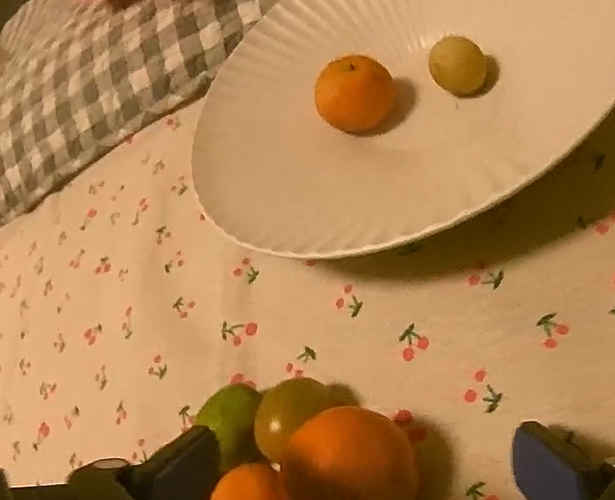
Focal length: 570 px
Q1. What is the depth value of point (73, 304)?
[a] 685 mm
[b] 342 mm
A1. b

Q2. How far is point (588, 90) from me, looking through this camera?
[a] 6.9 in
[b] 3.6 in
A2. a

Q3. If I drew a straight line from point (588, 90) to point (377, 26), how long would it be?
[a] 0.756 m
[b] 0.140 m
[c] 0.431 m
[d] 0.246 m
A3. b

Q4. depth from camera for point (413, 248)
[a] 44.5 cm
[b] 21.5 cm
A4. b

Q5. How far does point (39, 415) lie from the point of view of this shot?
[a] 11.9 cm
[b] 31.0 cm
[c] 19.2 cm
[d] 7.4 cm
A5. b

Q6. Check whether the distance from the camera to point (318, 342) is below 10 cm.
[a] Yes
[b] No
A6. b

